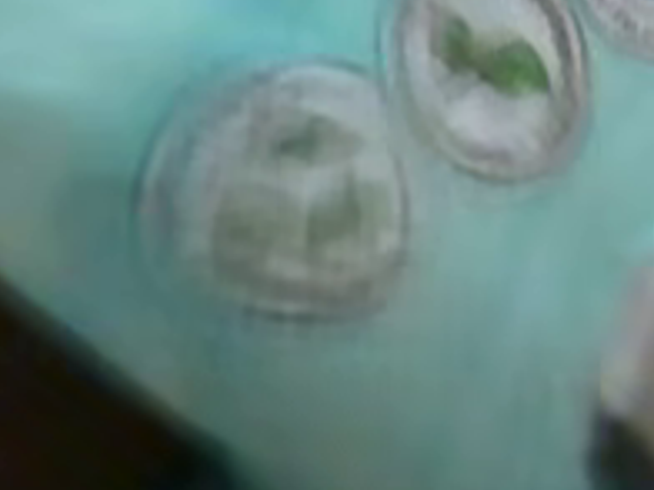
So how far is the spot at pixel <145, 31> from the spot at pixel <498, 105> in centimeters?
3.4

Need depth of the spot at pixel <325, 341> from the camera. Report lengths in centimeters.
8.7

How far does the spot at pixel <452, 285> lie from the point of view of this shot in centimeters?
9.3

